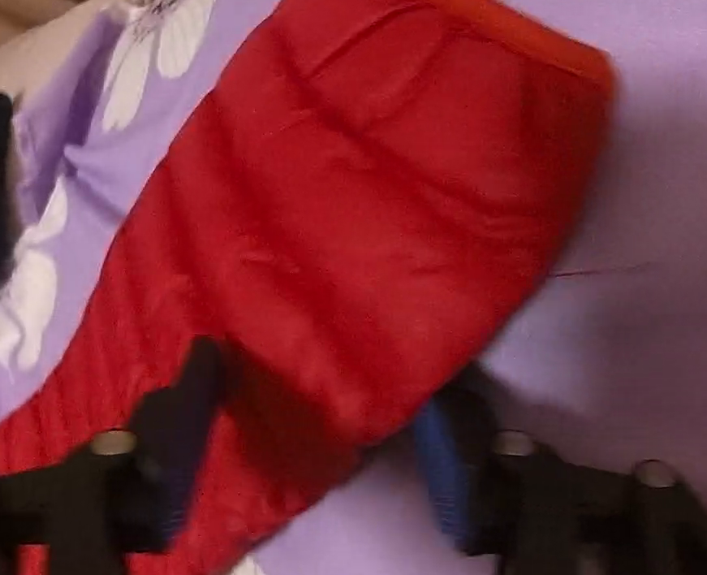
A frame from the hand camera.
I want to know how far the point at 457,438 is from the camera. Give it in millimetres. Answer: 87 millimetres
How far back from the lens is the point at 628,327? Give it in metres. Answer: 0.089 metres
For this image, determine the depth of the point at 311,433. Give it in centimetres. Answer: 10.9 centimetres
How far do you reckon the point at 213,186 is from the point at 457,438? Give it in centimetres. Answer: 10.2 centimetres
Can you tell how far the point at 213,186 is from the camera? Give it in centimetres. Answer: 14.5 centimetres
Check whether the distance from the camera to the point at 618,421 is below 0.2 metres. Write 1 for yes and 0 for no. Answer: 1
